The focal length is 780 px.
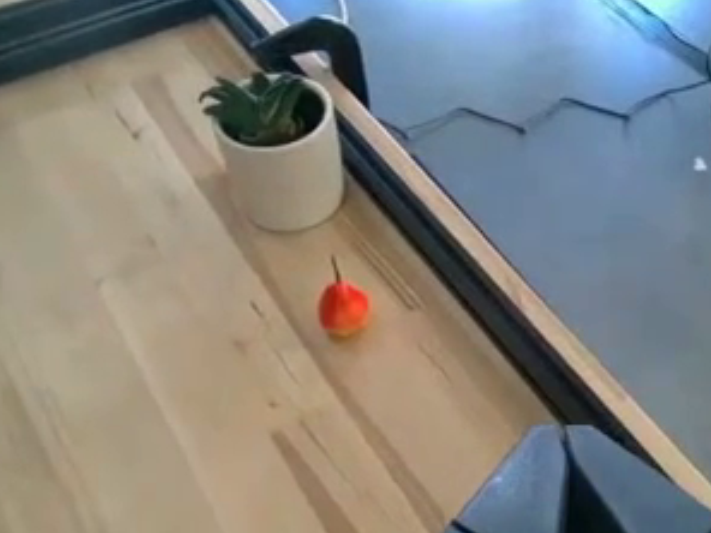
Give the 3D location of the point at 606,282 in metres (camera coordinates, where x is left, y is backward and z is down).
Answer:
(-0.527, -1.571, 0.031)

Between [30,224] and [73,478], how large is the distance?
206mm

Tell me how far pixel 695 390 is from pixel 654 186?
55.7cm

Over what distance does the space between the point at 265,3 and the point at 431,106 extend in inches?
52.19

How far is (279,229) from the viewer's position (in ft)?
1.788

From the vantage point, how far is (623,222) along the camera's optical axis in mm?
1670

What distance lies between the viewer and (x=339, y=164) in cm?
53.9

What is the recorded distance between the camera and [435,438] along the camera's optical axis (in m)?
0.431

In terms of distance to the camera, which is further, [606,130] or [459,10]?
[459,10]

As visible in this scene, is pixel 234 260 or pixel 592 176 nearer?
pixel 234 260

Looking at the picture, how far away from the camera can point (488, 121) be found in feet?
6.355

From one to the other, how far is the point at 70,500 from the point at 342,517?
14.5 cm

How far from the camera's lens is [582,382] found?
42.7 cm

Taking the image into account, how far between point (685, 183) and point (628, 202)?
0.158 meters

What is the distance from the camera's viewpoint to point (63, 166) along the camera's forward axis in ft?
2.010

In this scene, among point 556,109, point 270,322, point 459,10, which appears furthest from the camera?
point 459,10

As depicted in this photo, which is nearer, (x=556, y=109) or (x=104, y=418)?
(x=104, y=418)

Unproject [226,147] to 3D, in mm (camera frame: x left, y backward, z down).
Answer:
(76, -509, -73)

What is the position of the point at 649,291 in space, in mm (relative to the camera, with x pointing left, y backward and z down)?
(-611, -1539, 50)

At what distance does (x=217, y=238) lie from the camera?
549 millimetres

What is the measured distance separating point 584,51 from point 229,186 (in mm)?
1747

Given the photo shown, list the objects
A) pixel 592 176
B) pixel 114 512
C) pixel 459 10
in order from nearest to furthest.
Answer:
pixel 114 512, pixel 592 176, pixel 459 10

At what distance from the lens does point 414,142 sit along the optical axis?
6.262 ft
